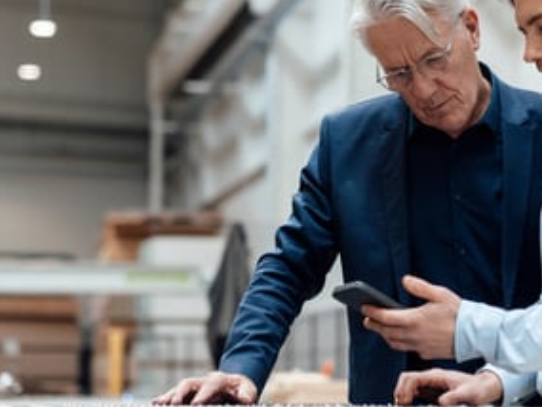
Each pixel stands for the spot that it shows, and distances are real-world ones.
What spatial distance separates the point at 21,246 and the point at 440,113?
15337 mm

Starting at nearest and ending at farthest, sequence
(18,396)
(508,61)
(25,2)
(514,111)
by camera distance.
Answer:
(514,111) < (508,61) < (18,396) < (25,2)

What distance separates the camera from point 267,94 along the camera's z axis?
12.9m

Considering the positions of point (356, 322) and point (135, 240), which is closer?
point (356, 322)

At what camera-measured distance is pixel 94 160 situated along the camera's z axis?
17427 mm

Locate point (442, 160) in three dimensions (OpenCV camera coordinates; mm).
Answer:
(269, -67, 2073)

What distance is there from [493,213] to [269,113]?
10.7 metres

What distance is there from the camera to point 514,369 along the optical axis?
148 centimetres

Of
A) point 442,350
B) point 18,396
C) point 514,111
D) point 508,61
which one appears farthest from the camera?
point 18,396

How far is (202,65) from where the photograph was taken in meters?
16.4

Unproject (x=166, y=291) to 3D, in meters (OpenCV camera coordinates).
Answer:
(-0.94, 0.79, 12.03)

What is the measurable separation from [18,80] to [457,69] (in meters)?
15.6

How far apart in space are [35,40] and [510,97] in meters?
15.6

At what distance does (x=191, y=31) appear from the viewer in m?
14.8

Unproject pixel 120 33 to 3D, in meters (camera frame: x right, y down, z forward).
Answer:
(-1.95, -2.22, 17.45)

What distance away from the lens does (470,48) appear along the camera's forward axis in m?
2.02

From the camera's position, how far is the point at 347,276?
2.12 m

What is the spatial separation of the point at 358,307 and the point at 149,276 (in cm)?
1041

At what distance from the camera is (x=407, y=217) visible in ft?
6.76

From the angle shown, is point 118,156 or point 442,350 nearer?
point 442,350

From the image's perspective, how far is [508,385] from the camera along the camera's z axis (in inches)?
65.0

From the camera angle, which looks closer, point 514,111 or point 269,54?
point 514,111

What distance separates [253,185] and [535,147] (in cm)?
1176
